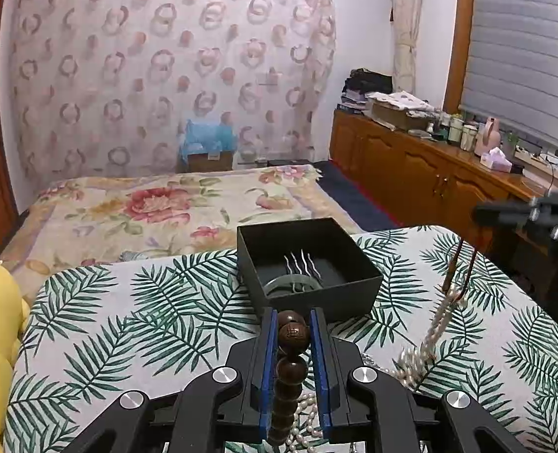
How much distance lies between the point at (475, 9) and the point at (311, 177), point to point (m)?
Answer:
1.67 m
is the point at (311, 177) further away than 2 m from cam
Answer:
No
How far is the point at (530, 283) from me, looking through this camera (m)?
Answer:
1.20 m
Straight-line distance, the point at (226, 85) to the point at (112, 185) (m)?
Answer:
1.11 m
